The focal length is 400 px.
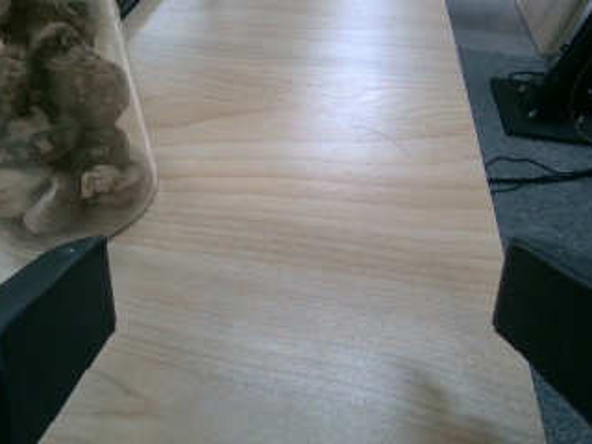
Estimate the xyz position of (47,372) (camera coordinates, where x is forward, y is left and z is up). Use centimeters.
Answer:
(6.2, 4.1, -2.5)

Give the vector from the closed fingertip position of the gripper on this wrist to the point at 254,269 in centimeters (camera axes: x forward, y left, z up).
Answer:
(1.8, 1.5, -0.7)

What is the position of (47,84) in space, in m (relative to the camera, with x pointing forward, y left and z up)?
(0.098, 0.064, 0.035)

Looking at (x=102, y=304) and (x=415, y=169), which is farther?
(x=415, y=169)

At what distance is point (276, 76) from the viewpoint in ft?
0.664

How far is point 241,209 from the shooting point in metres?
0.146

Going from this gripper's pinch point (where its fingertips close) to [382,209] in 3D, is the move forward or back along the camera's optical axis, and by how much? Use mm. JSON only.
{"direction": "forward", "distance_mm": 39}

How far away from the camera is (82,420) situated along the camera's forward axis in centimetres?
9.9

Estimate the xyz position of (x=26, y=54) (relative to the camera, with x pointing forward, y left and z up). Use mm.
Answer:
(93, 65, 41)

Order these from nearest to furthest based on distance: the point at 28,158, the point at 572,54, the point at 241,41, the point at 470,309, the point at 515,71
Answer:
the point at 28,158 < the point at 470,309 < the point at 241,41 < the point at 572,54 < the point at 515,71

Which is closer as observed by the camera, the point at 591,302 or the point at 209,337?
the point at 591,302

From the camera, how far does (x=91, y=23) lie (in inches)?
3.94

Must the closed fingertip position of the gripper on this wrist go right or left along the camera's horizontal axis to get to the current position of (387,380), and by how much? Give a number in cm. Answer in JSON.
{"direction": "right", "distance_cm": 2.4}

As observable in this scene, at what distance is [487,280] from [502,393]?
0.119ft

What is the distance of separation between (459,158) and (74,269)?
0.153 meters

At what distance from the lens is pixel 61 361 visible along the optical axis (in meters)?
0.066

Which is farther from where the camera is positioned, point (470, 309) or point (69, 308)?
point (470, 309)

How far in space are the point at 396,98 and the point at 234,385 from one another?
15.1cm

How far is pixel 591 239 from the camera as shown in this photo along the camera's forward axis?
1.031 m

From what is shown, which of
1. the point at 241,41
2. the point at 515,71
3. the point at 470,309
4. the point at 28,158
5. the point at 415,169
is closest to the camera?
the point at 28,158

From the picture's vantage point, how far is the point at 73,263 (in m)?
0.071

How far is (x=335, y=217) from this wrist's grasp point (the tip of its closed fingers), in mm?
38

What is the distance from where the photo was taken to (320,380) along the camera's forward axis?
0.363ft

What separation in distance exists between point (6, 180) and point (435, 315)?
0.432ft

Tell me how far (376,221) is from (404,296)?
3.1 centimetres

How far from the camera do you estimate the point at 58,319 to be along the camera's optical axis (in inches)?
2.57

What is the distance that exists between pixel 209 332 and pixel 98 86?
7.7 centimetres
